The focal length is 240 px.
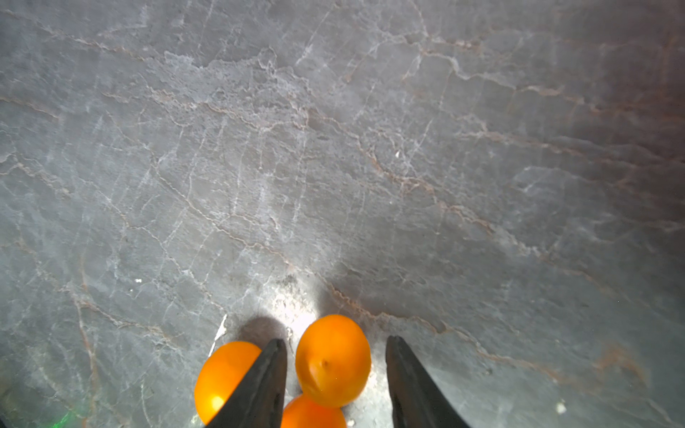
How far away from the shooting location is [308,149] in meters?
0.12

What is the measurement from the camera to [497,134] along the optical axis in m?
0.11

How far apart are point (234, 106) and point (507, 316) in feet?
0.54

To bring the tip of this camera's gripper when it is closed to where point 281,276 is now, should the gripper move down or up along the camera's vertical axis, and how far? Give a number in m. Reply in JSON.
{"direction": "up", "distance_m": 0.020}

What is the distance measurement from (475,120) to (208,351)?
177 millimetres

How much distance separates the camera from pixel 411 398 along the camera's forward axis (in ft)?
0.22

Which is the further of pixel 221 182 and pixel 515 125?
pixel 221 182

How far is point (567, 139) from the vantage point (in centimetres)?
10.2

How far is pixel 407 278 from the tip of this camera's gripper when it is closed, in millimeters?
45

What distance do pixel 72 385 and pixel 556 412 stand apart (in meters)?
0.27

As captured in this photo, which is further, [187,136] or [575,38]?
[187,136]

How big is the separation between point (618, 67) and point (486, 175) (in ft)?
0.21

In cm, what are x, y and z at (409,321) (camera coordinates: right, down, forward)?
(3.5, 4.8, 11.4)

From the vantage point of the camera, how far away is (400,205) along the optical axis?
11.5 centimetres

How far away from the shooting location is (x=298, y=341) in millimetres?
125

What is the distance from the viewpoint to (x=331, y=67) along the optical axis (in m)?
0.12

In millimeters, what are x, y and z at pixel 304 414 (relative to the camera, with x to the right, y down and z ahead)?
(-13, 80, 102)

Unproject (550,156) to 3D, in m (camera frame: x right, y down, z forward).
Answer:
(0.093, -0.023, 0.103)

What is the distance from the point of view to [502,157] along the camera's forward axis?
107mm

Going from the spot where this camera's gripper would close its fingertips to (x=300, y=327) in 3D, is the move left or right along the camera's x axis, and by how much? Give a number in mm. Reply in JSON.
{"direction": "left", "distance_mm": 19}

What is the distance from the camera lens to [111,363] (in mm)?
147

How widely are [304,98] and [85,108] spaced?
0.14m

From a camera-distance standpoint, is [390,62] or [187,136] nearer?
[390,62]

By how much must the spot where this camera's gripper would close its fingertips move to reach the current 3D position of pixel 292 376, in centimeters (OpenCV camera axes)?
(-2.3, 2.9, 3.0)

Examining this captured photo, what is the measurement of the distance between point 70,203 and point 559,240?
271 millimetres
